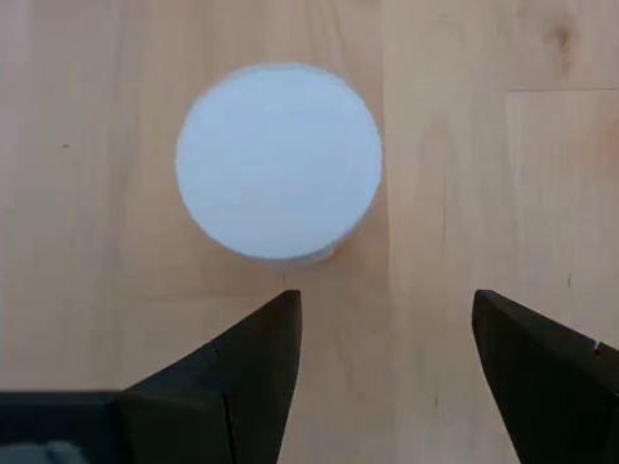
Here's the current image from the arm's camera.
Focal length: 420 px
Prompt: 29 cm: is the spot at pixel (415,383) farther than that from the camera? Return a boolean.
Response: False

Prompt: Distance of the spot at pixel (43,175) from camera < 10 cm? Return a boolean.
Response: False

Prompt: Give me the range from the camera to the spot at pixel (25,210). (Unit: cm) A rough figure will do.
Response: 16 cm

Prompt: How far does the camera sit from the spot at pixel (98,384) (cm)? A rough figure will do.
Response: 15 cm

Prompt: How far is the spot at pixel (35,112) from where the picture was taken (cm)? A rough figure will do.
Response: 17 cm

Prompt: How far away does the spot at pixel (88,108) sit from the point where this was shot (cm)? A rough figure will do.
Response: 17 cm

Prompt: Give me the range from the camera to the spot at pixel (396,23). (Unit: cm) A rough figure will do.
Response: 16 cm

